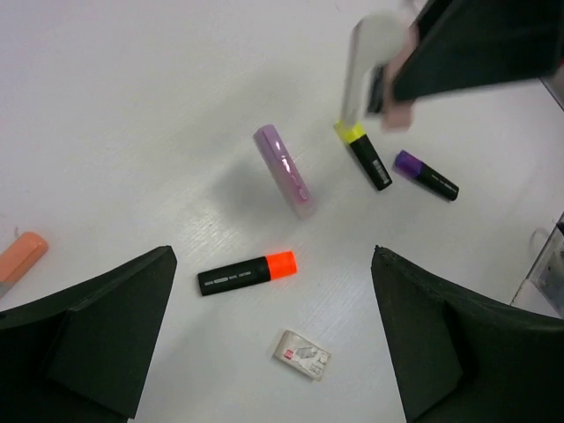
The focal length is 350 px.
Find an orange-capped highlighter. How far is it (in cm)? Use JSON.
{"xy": [245, 274], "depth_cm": 35.6}
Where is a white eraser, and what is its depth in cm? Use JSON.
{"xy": [301, 355], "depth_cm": 36.3}
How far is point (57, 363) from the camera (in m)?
0.075
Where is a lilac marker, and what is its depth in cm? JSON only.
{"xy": [284, 170], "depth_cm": 39.8}
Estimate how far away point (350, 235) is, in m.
0.423
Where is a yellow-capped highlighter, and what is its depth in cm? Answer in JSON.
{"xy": [363, 156], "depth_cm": 43.7}
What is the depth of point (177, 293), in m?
0.344
